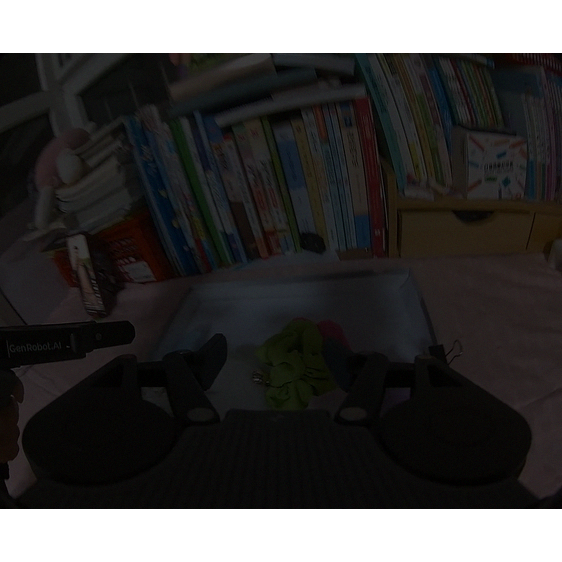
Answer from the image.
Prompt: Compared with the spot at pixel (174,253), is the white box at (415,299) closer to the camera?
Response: Yep.

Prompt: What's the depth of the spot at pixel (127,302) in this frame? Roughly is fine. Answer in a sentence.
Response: The spot at pixel (127,302) has a depth from the camera of 42 cm.

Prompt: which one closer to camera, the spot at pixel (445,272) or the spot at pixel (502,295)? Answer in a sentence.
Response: Of the spot at pixel (445,272) and the spot at pixel (502,295), the one in front from the camera's view is the spot at pixel (502,295).

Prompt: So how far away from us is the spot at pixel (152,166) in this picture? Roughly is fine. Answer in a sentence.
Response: Measured from the camera, the spot at pixel (152,166) is 33 cm away.

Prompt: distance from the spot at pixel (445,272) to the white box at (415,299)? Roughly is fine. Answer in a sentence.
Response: The 3D distance between the spot at pixel (445,272) and the white box at (415,299) comes to 9 cm.

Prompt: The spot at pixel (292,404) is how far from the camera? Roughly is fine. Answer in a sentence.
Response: Relative to the camera, the spot at pixel (292,404) sits at a depth of 18 cm.

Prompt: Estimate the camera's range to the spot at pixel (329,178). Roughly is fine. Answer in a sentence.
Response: The spot at pixel (329,178) has a depth from the camera of 34 cm.

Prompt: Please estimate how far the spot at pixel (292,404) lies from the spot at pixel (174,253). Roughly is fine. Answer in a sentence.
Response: The spot at pixel (292,404) and the spot at pixel (174,253) are 34 cm apart.

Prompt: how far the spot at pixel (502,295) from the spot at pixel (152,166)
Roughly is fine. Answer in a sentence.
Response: In the real scene, the spot at pixel (502,295) and the spot at pixel (152,166) are separated by 51 cm, point to point.

